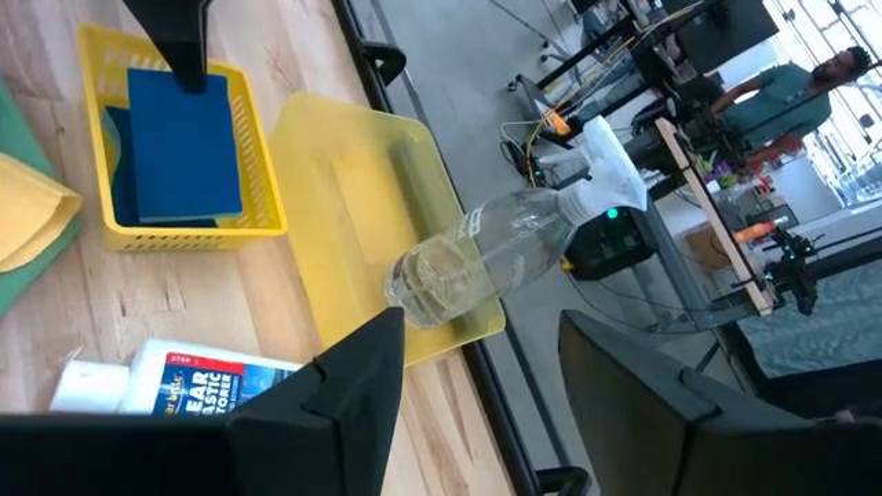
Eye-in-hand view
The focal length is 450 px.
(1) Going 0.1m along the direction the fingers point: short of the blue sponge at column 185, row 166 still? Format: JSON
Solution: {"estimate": true}
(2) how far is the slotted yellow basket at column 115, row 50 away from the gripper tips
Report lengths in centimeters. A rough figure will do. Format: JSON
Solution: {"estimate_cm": 34}
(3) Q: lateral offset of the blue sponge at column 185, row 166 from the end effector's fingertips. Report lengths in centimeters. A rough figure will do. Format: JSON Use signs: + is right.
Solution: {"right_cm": -19}
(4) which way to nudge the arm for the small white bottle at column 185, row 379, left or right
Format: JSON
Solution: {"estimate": "left"}
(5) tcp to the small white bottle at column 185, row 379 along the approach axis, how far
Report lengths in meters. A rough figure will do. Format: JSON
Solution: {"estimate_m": 0.13}
